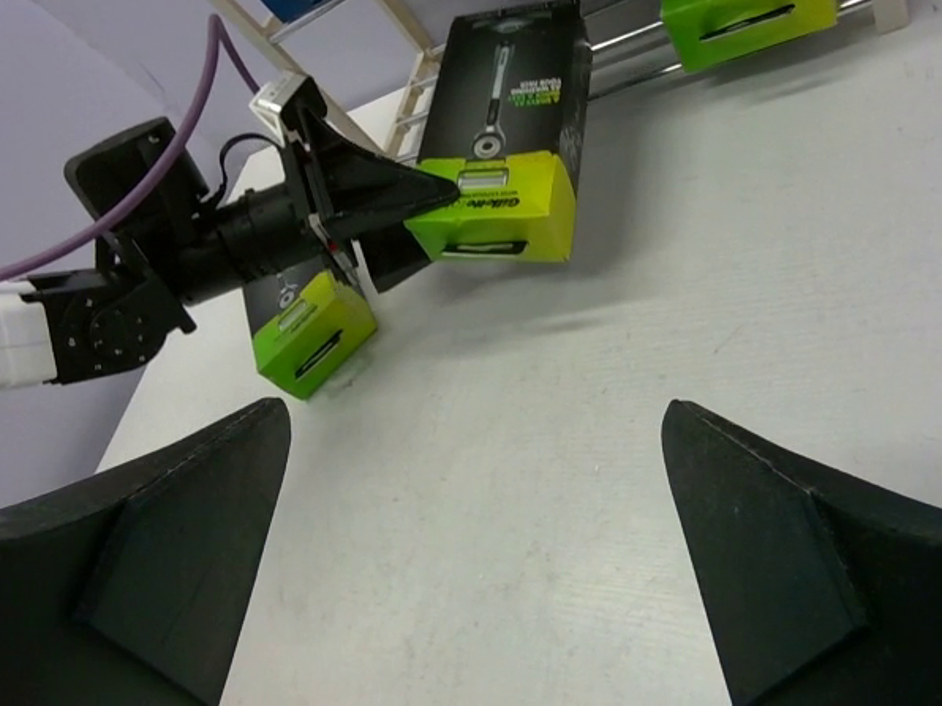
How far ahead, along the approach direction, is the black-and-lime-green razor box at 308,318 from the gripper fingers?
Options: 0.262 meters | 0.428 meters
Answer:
0.262 meters
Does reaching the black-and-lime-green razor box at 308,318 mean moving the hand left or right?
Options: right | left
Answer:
left
